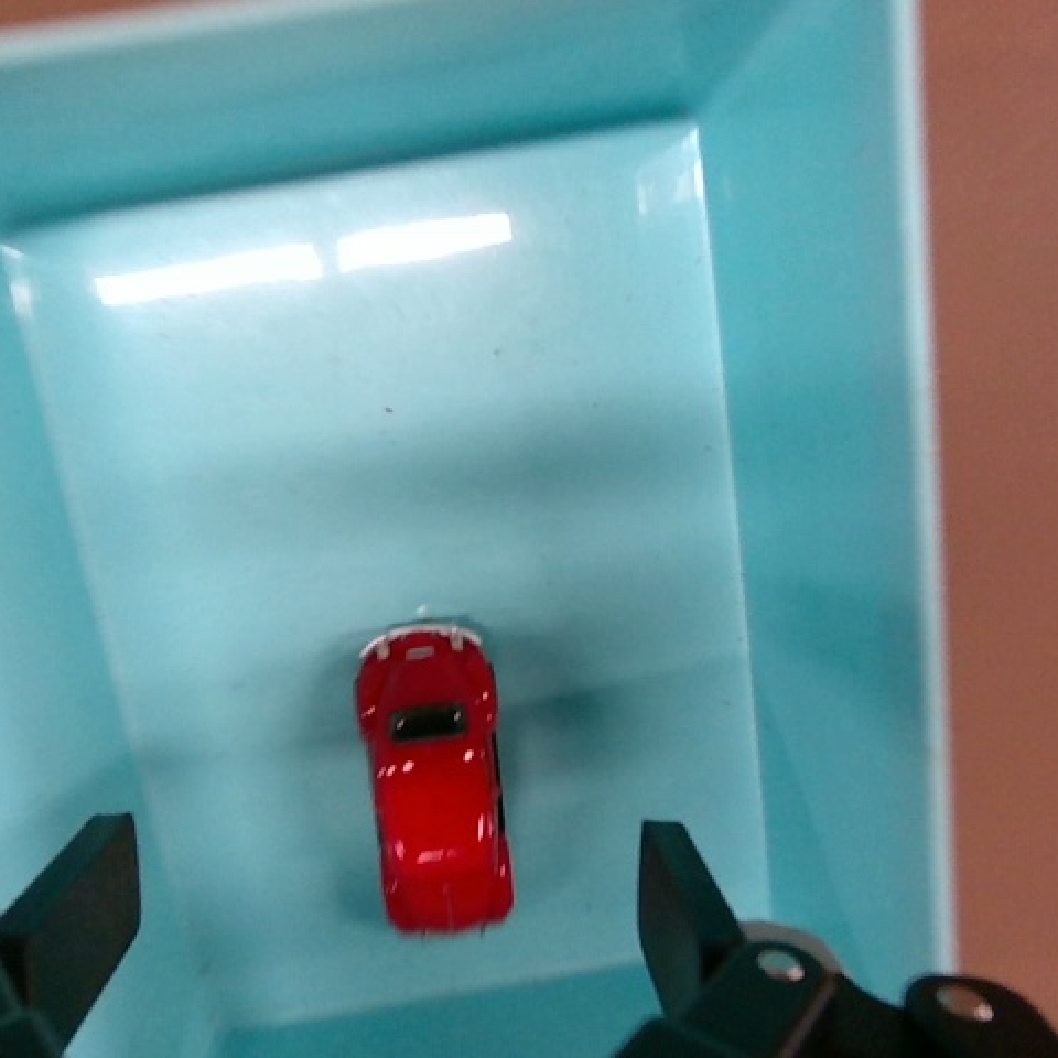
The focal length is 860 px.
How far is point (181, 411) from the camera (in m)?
0.273
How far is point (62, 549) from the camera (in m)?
0.271
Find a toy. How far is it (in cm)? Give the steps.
Location: (426, 688)
Opposite edges: (420, 624), (446, 931)
Apparent span = sqrt((446 - 420)**2 + (931 - 624)**2) = 308 px
Real span ~ 9.6 cm
Depth = focal length * real span / apparent span = 860 * 9.6 / 308 = 26.8 cm
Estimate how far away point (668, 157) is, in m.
0.265
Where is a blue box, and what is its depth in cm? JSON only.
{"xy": [214, 342], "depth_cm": 26.9}
